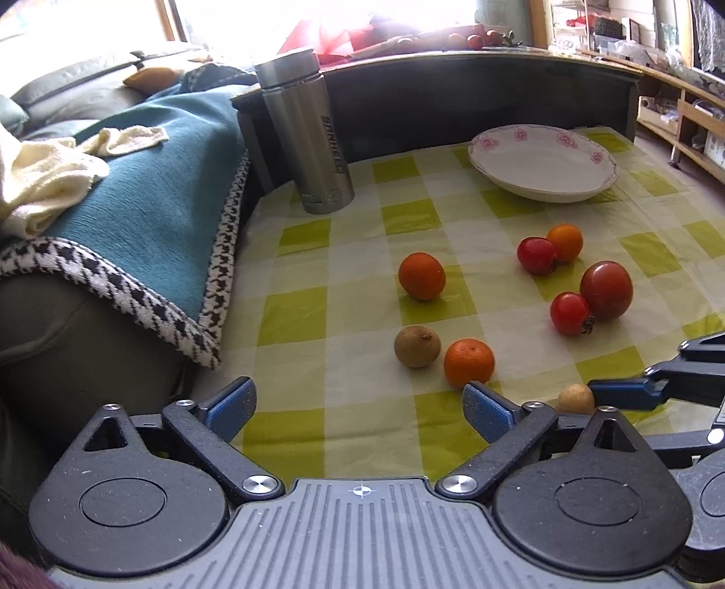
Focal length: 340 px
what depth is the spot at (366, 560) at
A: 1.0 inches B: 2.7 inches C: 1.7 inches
C
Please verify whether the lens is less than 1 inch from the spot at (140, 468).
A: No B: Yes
A
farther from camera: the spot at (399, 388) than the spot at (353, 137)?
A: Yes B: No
B
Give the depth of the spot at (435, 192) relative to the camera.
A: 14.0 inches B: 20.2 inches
A
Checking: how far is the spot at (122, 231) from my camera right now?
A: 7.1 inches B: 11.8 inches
A
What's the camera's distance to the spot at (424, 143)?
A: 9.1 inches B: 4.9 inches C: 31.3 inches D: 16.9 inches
D
